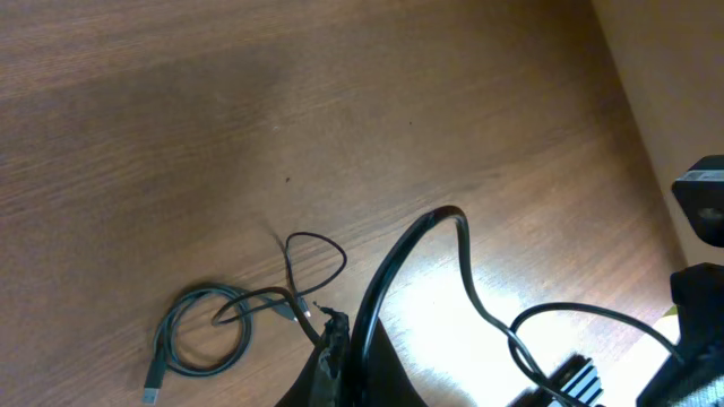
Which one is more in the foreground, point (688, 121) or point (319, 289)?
point (319, 289)
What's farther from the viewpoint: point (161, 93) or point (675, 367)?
point (161, 93)
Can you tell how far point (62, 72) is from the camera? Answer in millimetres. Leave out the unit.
346
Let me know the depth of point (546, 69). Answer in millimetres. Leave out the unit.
615
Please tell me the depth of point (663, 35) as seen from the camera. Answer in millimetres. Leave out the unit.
616
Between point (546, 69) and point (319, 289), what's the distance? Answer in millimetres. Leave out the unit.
522
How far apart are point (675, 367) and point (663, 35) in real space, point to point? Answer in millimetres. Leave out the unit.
691
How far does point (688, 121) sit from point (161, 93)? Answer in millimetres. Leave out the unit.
819
